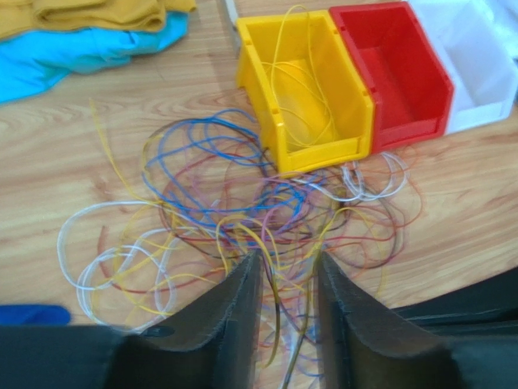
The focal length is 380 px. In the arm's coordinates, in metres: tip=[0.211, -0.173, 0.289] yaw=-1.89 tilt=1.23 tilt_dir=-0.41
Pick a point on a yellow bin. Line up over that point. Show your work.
Yellow bin: pixel (311, 102)
Where the gripper would land: (228, 317)
Error right in the picture ≈ 0.092 m
Error up in the picture ≈ 0.278 m
Picture right, in the arm's axes = (cos(yaw), sin(yaw)) = (cos(-1.89), sin(-1.89)) = (-0.314, -0.949)
Picture up, in the arm's axes = (-sin(yaw), cos(yaw)) = (0.949, -0.314)
Move = error right · picture right + error up · picture up = 0.092 · (-0.314, -0.949) + 0.278 · (0.949, -0.314) = (0.235, -0.175) m
Goal = tip + move = (0.211, -0.173) + (0.235, -0.175) = (0.446, -0.348) m
Length of the move = √(0.235² + (-0.175)²) = 0.293 m
Lined up to begin with (within 0.02 m)? 0.293 ≥ 0.02, so no
